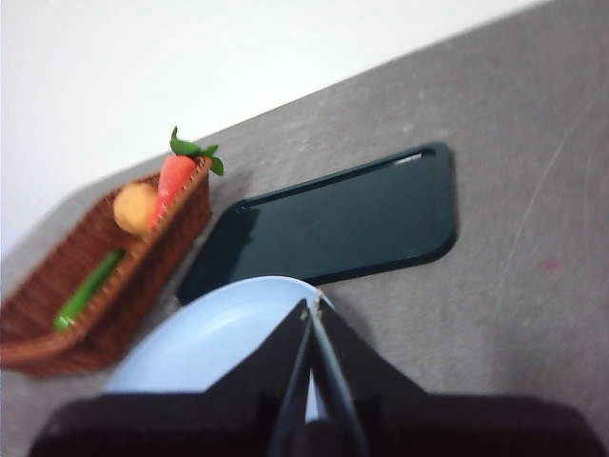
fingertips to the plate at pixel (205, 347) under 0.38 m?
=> yes
